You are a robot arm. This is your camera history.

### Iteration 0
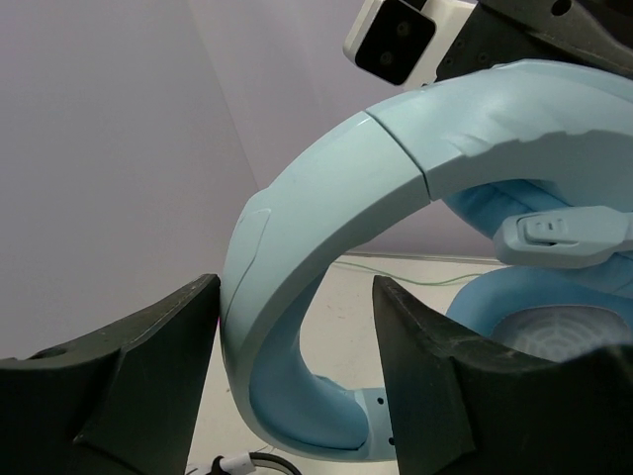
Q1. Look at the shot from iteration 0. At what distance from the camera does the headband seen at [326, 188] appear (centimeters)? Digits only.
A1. 9.8

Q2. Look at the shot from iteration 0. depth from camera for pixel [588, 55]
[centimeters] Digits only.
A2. 15.6


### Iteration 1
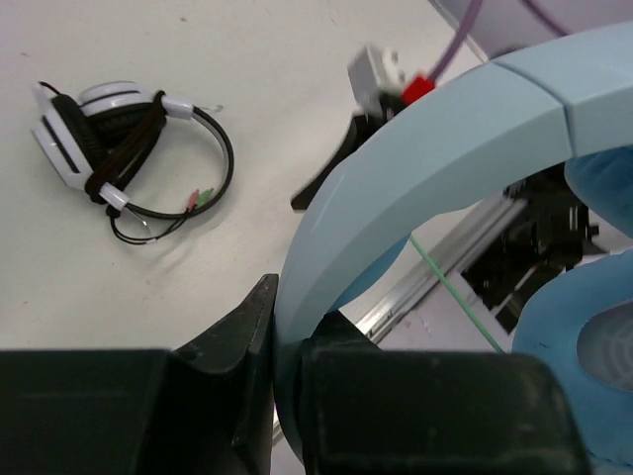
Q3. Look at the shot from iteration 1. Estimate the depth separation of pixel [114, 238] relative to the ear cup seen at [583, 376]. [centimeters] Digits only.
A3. 30.0

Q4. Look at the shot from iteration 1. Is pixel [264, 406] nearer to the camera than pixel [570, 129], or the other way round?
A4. pixel [570, 129]

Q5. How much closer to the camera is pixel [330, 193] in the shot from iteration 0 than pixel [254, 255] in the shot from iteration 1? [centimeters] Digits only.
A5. 39.8

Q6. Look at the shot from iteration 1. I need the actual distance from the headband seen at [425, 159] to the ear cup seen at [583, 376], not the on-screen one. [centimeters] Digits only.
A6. 14.4

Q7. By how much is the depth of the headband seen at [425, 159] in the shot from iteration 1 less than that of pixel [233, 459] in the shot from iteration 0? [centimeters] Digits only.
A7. 37.5

